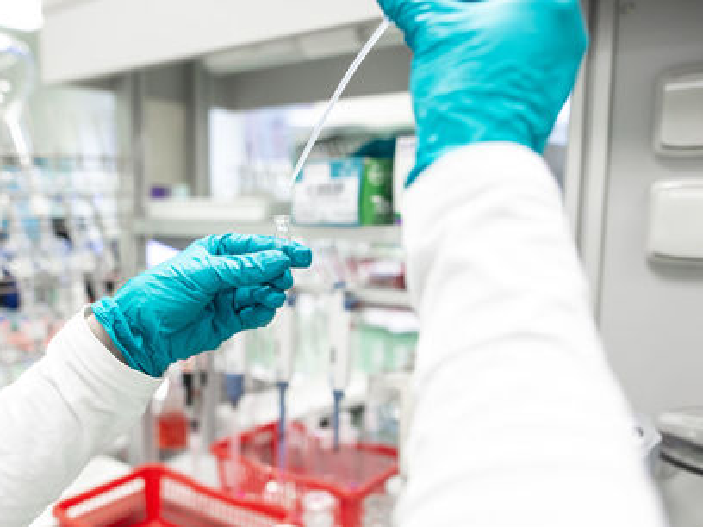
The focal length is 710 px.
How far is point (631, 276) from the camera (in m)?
0.72
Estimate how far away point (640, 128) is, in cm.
70.3
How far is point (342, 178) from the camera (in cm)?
82.6
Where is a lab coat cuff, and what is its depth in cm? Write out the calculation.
Pixel: (104, 360)
Edges: (64, 328), (150, 396)
Size in pixels = √((150 - 64)² + (396 - 328)²) = 110 px
Physical size ≈ 9.5 cm
Depth = focal length × physical size / size in pixels = 710 × 9.5 / 110 = 61.3 cm
